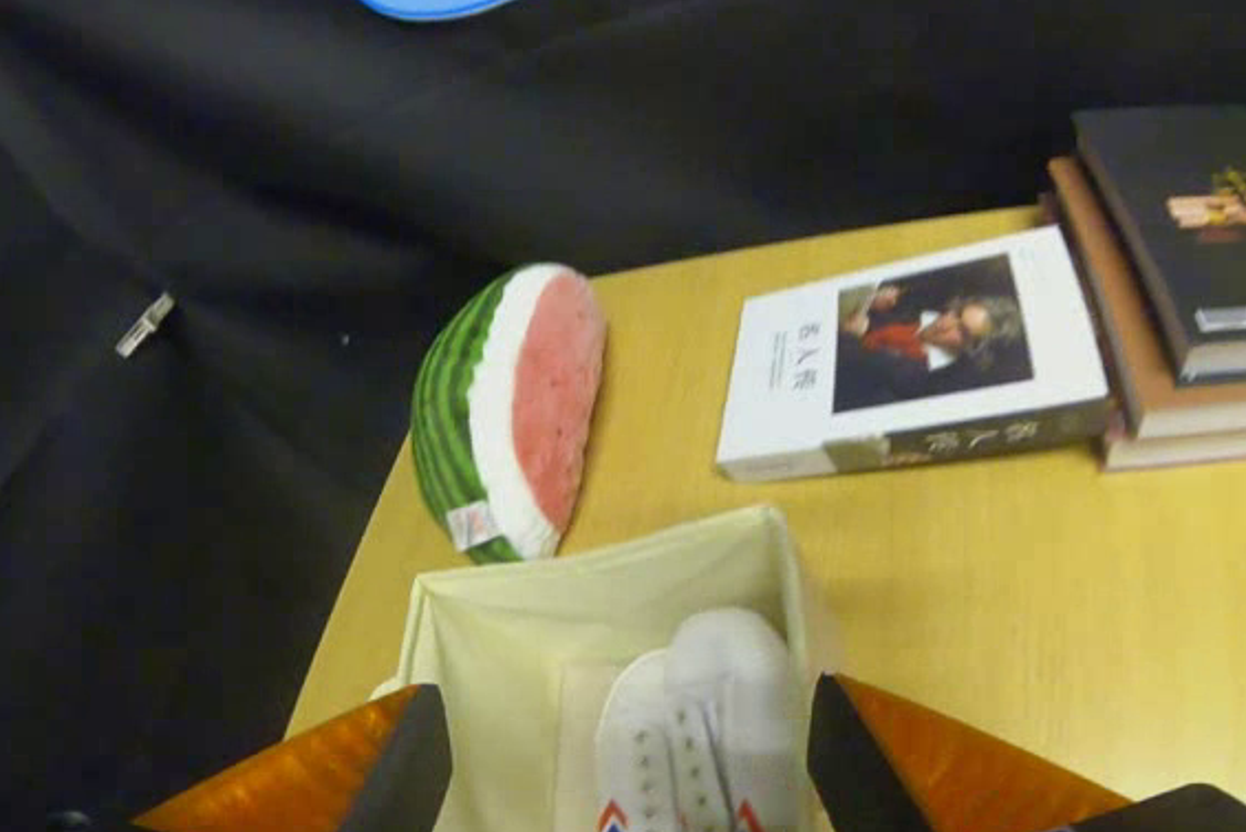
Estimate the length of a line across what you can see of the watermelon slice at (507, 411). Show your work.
Physical size ≈ 14.8 cm
Edges: (416, 394), (587, 426)
Size in pixels = √((587 − 416)² + (426 − 394)²) = 174 px
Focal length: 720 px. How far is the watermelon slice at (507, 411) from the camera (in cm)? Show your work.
Depth = focal length × physical size ÷ size in pixels = 720 × 14.8 ÷ 174 = 61.2 cm
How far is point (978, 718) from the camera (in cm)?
36.4
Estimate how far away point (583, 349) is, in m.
0.647
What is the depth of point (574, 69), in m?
0.677
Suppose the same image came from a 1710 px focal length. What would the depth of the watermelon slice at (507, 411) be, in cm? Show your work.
Depth = focal length × physical size ÷ size in pixels = 1710 × 14.8 ÷ 174 = 145.4 cm
